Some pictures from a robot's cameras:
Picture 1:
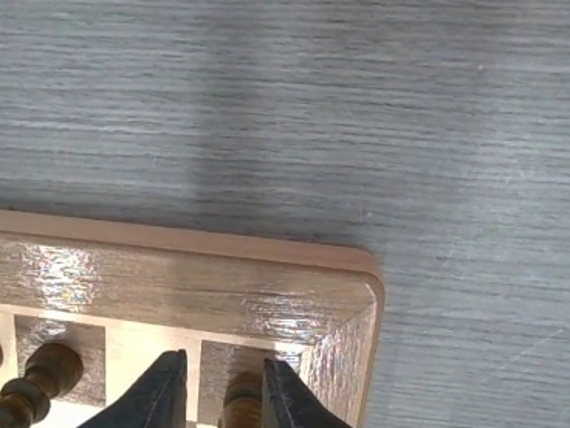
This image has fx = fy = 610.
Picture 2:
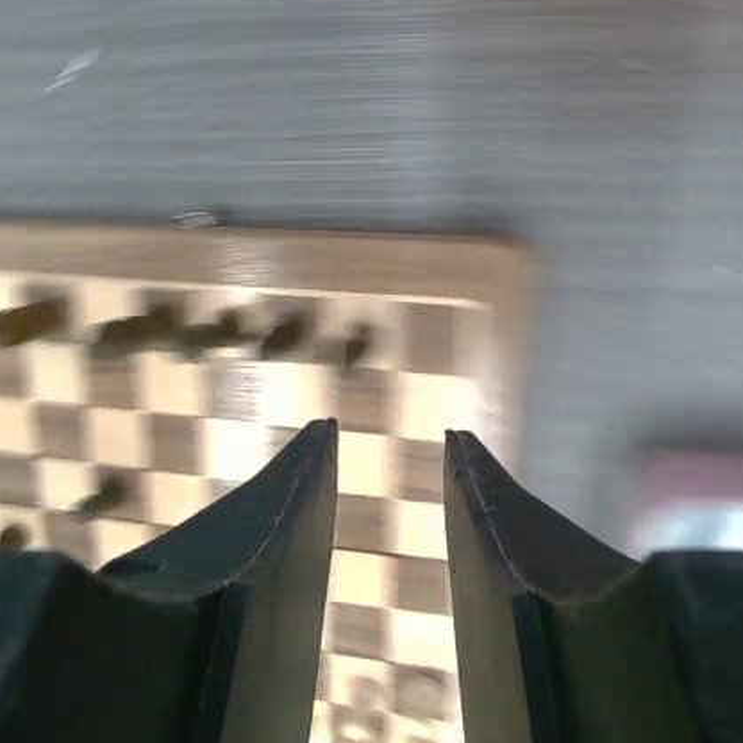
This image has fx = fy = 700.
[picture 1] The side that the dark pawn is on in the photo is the left.
